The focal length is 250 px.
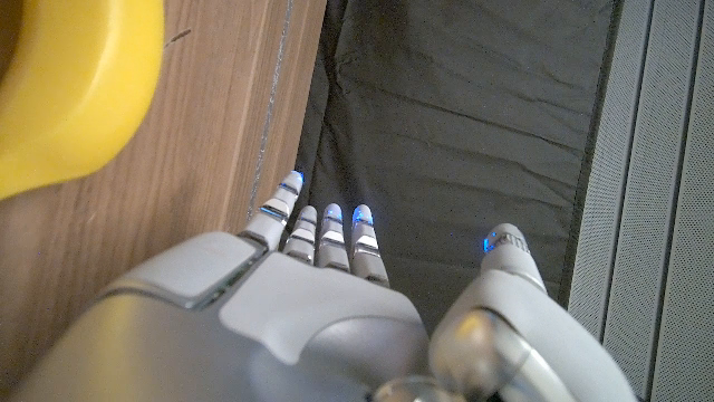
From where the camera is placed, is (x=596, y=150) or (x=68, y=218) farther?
(x=596, y=150)

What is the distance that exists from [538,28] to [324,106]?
0.644 m

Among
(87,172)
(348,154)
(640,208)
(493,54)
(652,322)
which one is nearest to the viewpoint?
(87,172)

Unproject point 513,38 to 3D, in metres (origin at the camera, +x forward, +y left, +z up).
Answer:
(0.691, -0.425, 0.441)

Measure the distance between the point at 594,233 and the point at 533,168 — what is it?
82.5cm

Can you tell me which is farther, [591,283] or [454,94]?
[591,283]

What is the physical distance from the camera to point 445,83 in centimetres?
66.2

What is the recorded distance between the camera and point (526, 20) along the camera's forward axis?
2.289ft

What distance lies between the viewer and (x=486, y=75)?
67.9 centimetres

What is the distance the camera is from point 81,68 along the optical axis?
0.273 feet

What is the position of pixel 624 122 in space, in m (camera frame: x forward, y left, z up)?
(1.222, -1.295, 0.398)

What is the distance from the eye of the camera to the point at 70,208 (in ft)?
0.367

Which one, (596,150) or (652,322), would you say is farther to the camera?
(652,322)

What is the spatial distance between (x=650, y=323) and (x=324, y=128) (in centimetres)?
154.4

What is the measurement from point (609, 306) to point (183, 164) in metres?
1.725

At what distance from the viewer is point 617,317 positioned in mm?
1158

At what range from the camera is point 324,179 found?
0.626 meters

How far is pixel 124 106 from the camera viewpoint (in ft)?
0.312

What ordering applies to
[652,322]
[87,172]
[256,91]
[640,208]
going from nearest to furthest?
[87,172]
[256,91]
[652,322]
[640,208]

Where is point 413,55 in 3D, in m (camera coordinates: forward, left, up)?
(0.650, -0.136, 0.374)

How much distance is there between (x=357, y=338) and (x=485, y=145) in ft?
2.394

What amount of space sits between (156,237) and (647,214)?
5.802 ft

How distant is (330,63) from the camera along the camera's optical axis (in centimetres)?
62.7
